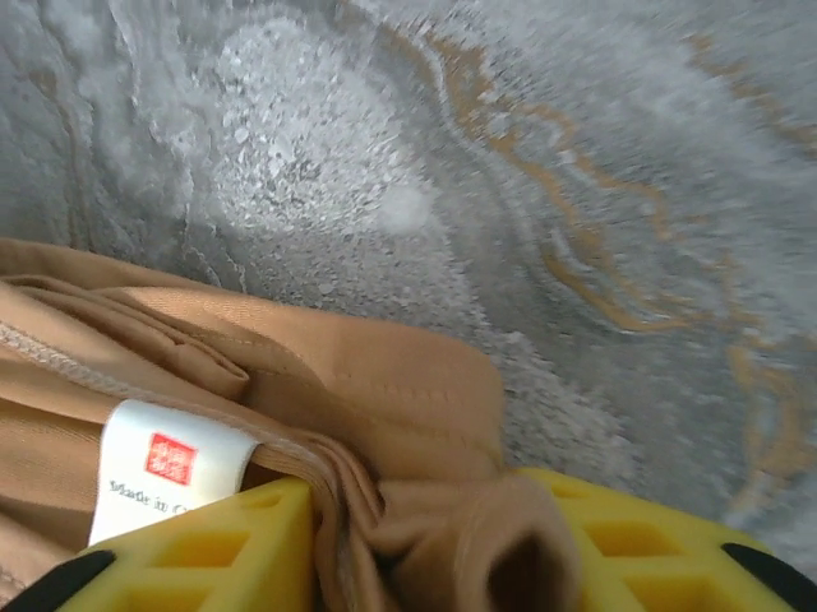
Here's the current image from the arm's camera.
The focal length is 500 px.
1. Gripper pointing at the inside-out t-shirt at (383,395) with under 1 inch of offset from its axis? (Y/N)
Y
2. how far ahead along the gripper direction is the inside-out t-shirt at (383,395)
Answer in inches. Digits only.
0.5
